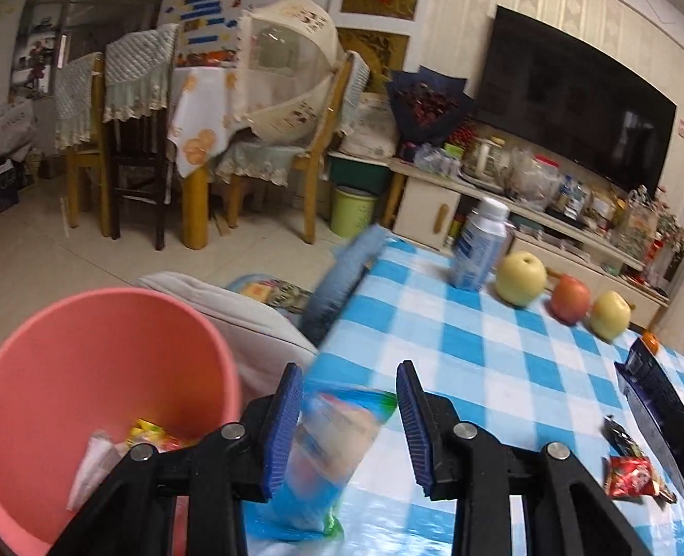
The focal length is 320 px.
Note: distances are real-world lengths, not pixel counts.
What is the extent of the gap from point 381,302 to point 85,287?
3.897 feet

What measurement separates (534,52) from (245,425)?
186.2cm

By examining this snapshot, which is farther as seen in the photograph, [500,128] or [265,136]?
[500,128]

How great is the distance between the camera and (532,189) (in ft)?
3.922

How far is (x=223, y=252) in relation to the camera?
132.6 cm

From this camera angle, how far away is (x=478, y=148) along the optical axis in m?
1.276

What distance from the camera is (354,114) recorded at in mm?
1380

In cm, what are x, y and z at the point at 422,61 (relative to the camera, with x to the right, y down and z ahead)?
(41.3, -114.2, 134.4)

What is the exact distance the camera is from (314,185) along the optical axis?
1387 millimetres

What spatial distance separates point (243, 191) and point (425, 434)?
1707 mm

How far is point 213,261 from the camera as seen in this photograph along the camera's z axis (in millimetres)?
1245

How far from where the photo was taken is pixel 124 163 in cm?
108.9

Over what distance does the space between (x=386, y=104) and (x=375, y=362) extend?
1.472m

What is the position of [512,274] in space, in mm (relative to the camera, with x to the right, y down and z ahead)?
(249, -7, 415)

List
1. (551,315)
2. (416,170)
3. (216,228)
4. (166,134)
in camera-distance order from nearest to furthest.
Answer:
1. (551,315)
2. (166,134)
3. (416,170)
4. (216,228)

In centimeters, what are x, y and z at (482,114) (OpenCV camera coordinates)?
(70.4, -84.1, 134.5)

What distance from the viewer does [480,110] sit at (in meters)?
1.339

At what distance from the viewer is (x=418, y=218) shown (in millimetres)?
1426

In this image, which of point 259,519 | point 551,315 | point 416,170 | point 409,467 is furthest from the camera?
point 416,170

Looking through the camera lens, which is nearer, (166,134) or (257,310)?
(257,310)

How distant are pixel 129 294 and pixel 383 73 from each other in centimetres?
168.6

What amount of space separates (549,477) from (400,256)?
0.459 m

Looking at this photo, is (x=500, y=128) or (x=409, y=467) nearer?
(x=409, y=467)
